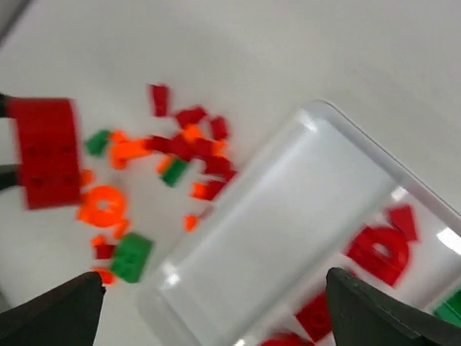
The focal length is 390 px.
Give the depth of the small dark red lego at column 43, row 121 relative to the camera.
20.1 centimeters

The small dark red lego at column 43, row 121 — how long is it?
5.6 centimeters

